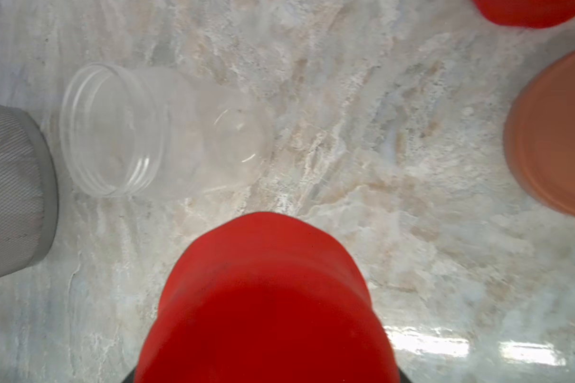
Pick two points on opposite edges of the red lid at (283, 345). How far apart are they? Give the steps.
Physical size ≈ 5.9 cm
Endpoints: (143, 345), (390, 345)
Size in the image = 390 − 143 = 247 px
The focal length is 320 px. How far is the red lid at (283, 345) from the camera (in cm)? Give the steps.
Distance from the camera = focal length × physical size ÷ size in the image = 320 × 5.9 ÷ 247 = 7.6 cm
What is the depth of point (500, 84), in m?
0.181
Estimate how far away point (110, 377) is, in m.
0.391
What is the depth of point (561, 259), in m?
0.176
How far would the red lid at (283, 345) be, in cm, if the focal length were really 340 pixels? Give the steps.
Distance from the camera = focal length × physical size ÷ size in the image = 340 × 5.9 ÷ 247 = 8.1 cm
